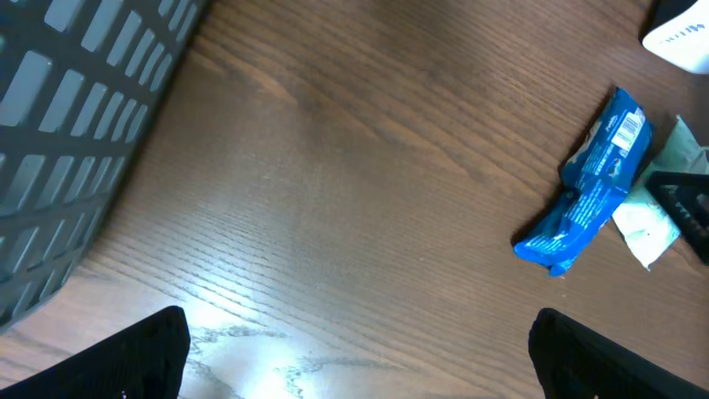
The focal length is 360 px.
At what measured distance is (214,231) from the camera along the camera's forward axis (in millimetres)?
284

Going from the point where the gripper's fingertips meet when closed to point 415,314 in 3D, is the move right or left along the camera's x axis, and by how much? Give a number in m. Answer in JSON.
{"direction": "right", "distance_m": 0.054}

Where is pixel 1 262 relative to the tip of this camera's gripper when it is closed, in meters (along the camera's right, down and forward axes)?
(-0.165, -0.005, 0.072)

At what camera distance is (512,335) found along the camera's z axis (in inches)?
13.33

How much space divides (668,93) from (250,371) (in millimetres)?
472

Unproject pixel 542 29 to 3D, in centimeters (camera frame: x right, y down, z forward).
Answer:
(16.9, -15.5, 32.3)

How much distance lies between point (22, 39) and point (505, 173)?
0.324 metres

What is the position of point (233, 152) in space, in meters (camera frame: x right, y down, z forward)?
(-0.097, -0.038, 0.283)

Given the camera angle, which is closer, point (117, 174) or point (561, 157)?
point (117, 174)

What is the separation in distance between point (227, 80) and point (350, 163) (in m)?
0.116

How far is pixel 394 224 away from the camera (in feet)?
1.017

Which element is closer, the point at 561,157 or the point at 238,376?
the point at 238,376

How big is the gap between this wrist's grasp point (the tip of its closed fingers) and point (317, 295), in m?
0.214

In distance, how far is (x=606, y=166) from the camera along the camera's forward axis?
0.299 m

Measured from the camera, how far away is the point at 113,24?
0.170 meters

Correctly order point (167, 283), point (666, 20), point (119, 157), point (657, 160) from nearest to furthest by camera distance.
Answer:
1. point (119, 157)
2. point (167, 283)
3. point (666, 20)
4. point (657, 160)

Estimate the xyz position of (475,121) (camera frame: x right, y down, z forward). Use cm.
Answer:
(10.6, -7.0, 31.7)

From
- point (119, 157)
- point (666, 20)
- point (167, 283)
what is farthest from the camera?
point (666, 20)

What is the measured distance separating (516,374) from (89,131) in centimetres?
39.1

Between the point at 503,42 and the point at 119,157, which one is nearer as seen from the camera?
the point at 119,157

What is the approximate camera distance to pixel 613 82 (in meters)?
0.341

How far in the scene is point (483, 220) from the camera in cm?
32.5

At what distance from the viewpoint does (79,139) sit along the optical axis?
0.606ft

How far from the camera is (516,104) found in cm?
32.3

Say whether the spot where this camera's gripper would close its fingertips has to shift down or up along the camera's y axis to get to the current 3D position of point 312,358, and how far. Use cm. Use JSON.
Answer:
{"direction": "down", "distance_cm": 10.1}

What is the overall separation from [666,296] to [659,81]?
0.718 ft

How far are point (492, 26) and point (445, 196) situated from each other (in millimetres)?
156
